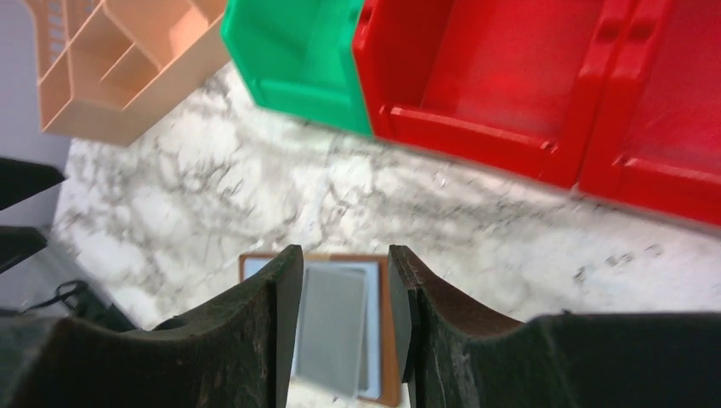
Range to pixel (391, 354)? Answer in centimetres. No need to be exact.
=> 25 centimetres.
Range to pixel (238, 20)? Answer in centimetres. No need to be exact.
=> 26 centimetres.
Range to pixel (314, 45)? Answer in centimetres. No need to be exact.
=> 31 centimetres.
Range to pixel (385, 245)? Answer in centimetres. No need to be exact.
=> 27 centimetres.
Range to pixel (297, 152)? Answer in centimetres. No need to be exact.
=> 32 centimetres.
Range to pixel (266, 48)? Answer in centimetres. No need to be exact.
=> 28 centimetres.
